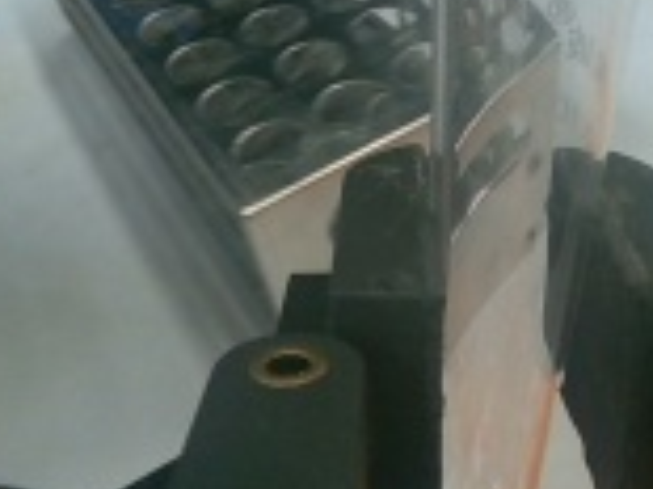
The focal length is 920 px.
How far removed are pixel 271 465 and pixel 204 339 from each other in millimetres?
229

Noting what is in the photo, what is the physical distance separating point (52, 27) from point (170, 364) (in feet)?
0.701

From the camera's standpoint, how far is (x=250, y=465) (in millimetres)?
63

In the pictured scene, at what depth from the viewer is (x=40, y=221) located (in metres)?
0.343

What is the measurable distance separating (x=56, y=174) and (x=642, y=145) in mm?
216

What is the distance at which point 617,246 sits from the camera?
77 mm

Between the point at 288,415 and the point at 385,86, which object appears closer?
the point at 288,415

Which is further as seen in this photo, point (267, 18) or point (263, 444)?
point (267, 18)

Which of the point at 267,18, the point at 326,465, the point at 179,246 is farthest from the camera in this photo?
the point at 179,246

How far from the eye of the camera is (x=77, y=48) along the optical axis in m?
0.416

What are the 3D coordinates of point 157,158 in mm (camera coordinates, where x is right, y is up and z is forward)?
(-62, 33, 354)

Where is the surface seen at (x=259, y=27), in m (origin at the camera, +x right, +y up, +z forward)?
(-0.019, 0.063, 0.268)

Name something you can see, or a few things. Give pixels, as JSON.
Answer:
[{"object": "clear test tube", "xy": [528, 48]}]

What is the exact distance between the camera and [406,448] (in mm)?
79

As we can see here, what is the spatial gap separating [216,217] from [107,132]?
5.11 inches

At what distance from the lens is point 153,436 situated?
0.884ft

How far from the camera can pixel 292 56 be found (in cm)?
25.4

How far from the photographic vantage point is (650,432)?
0.251 ft
